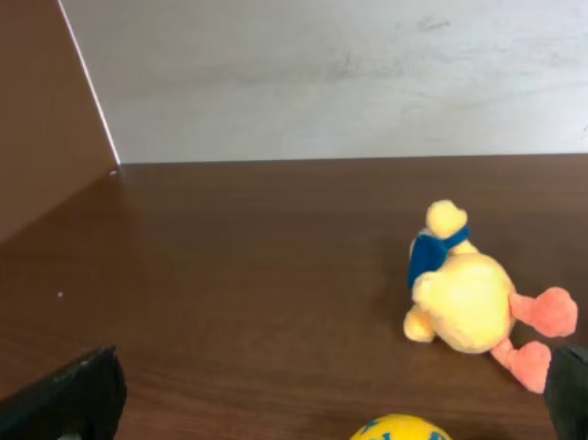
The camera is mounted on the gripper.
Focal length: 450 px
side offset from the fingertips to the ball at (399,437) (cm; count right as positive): +3
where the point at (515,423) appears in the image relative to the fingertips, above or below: below
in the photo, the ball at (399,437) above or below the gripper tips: below
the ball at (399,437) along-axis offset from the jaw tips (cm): 6
